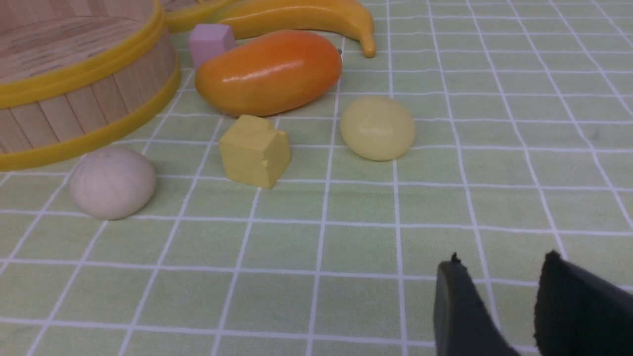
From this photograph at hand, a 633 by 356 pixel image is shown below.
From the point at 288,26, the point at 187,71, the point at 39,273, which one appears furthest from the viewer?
the point at 288,26

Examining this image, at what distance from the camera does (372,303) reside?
9.76 inches

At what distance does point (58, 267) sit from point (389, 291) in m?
0.200

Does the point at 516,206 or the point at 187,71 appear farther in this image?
the point at 187,71

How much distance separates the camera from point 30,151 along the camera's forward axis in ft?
1.106

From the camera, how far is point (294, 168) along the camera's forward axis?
33.2 cm

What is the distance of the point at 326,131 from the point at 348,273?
0.458 ft

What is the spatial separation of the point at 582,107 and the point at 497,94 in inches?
2.66

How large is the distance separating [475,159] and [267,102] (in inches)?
6.58

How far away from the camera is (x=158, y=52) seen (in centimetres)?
38.1

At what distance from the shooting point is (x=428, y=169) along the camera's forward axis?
326 millimetres

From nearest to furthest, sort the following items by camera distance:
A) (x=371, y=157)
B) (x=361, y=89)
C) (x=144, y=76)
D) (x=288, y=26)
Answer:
1. (x=371, y=157)
2. (x=144, y=76)
3. (x=361, y=89)
4. (x=288, y=26)

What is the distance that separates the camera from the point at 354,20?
1.518 ft

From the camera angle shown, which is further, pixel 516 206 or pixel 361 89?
pixel 361 89

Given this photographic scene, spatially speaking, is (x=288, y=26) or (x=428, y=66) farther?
(x=288, y=26)

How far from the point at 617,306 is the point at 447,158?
0.255 meters

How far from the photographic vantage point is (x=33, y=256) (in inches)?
11.06

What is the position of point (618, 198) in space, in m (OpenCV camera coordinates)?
(0.193, 0.008, 0.297)

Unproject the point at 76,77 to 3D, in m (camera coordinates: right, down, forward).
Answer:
(-0.177, -0.077, 0.320)

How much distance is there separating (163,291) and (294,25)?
337 millimetres

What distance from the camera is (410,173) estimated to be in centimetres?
32.4

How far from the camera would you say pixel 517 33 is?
1.557 ft

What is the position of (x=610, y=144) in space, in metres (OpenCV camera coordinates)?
(0.213, -0.031, 0.338)
